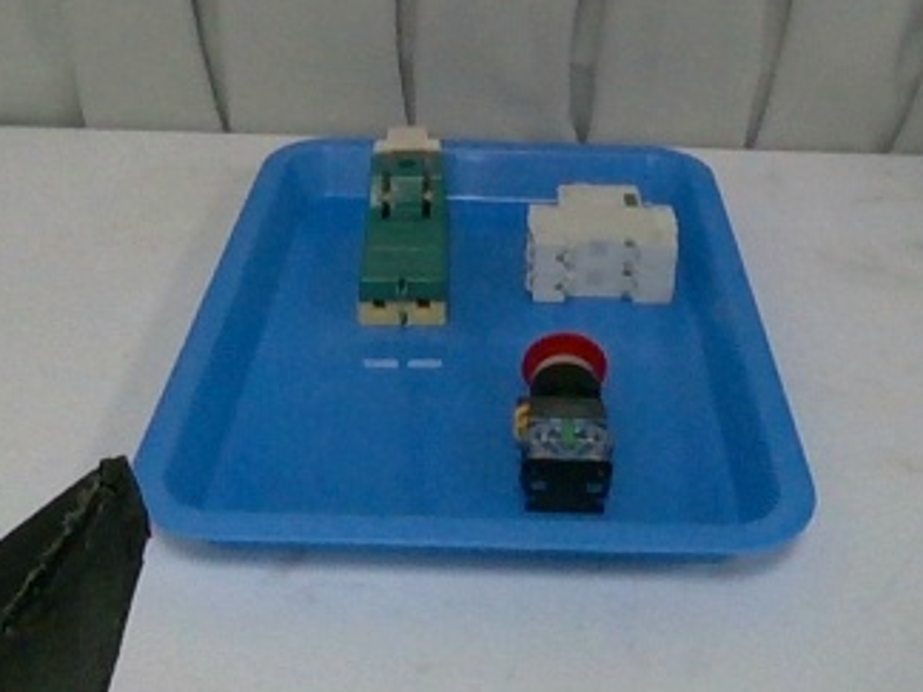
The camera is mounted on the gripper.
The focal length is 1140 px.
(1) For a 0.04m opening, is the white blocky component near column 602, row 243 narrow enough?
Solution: No
